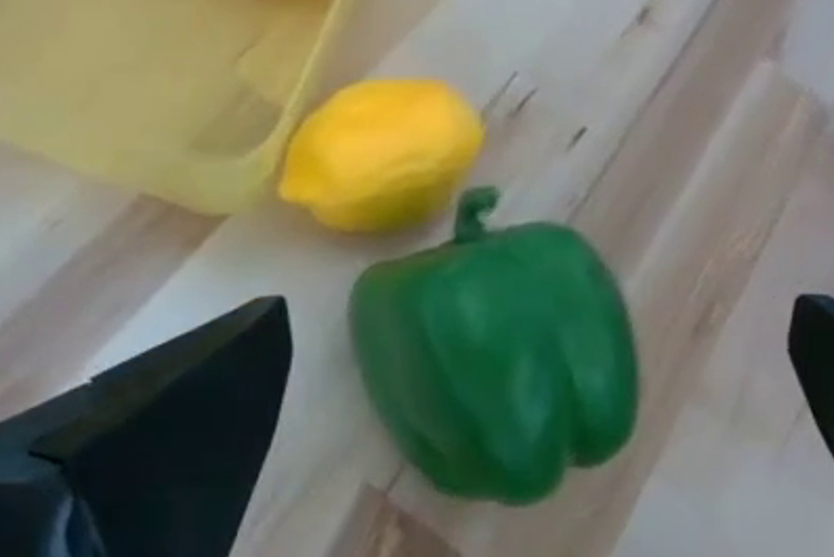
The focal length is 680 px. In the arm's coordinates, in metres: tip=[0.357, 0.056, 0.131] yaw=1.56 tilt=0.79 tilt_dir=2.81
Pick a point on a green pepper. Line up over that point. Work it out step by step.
Green pepper: at (494, 352)
Where the gripper would land: (430, 393)
Gap right in the picture: about 0.014 m
Gap up in the picture: about 0.010 m
Picture right, in the arm's axes = (cos(yaw), sin(yaw)) = (cos(1.56), sin(1.56)) = (0.011, 1.000)
Picture up, in the arm's axes = (-sin(yaw), cos(yaw)) = (-1.000, 0.011)
Move = gap right * picture right + gap up * picture up = 0.014 * (0.011, 1.000) + 0.010 * (-1.000, 0.011) = (-0.010, 0.014) m
Goal = tip + move = (0.357, 0.056) + (-0.010, 0.014) = (0.347, 0.070) m
Distance to move = sqrt((-0.010)^2 + 0.014^2) = 0.017 m
Lined up before the move (within 0.02 m)? 0.017 < 0.02, so yes
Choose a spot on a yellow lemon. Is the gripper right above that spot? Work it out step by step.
Yellow lemon: at (383, 154)
Where the gripper would land: (430, 393)
Gap right in the picture: about -0.014 m
Gap up in the picture: about 0.074 m
Picture right, in the arm's axes = (cos(yaw), sin(yaw)) = (cos(1.56), sin(1.56)) = (0.011, 1.000)
Picture up, in the arm's axes = (-sin(yaw), cos(yaw)) = (-1.000, 0.011)
Move = gap right * picture right + gap up * picture up = -0.014 * (0.011, 1.000) + 0.074 * (-1.000, 0.011) = (-0.074, -0.013) m
Goal = tip + move = (0.357, 0.056) + (-0.074, -0.013) = (0.283, 0.043) m
Distance to move = sqrt((-0.074)^2 + (-0.013)^2) = 0.075 m
Lined up (within 0.02 m)? 0.075 >= 0.02, so no
